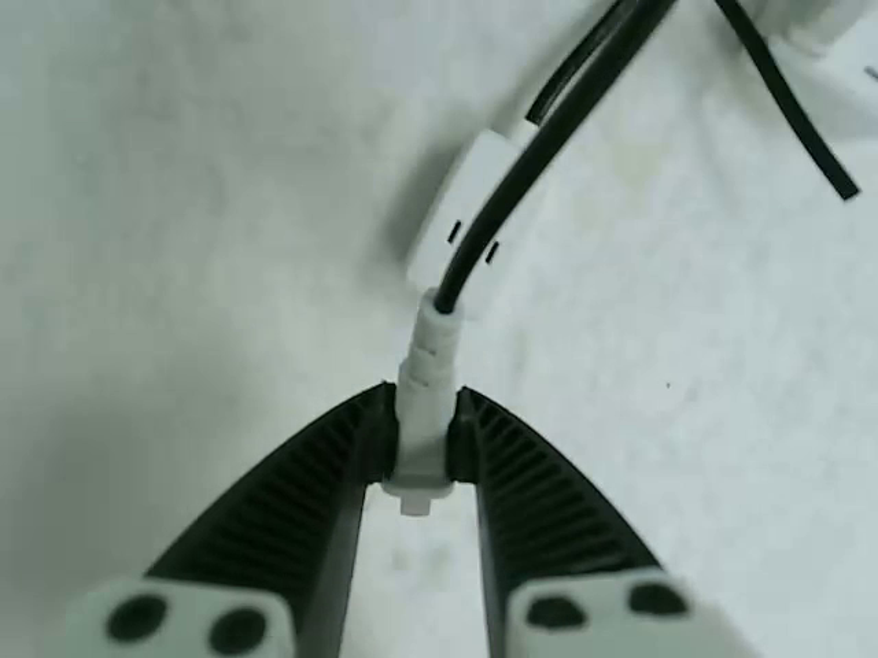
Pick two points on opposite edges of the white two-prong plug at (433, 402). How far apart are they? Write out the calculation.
Actual span ~ 1.2 cm
Endpoints: (396, 397), (455, 406)
Apparent span = sqrt((455 - 396)**2 + (406 - 397)**2) = 60 px
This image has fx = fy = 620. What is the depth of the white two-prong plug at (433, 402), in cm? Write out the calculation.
Depth = focal length * actual span / apparent span = 620 * 1.2 / 60 = 12.4 cm
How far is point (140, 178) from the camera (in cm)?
18.5
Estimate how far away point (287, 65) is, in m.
0.182
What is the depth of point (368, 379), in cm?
19.6
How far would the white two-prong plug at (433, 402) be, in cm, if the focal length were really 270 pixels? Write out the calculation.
Depth = focal length * actual span / apparent span = 270 * 1.2 / 60 = 5.4 cm
